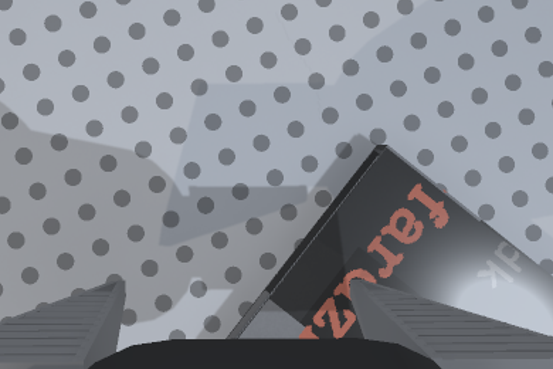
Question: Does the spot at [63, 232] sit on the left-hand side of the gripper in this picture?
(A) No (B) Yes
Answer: (B) Yes

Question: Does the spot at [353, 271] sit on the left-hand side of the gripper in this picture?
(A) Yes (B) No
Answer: (B) No

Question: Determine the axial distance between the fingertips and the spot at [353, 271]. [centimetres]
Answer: 0.6 centimetres

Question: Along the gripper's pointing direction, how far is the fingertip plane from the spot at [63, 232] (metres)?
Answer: 0.018 metres

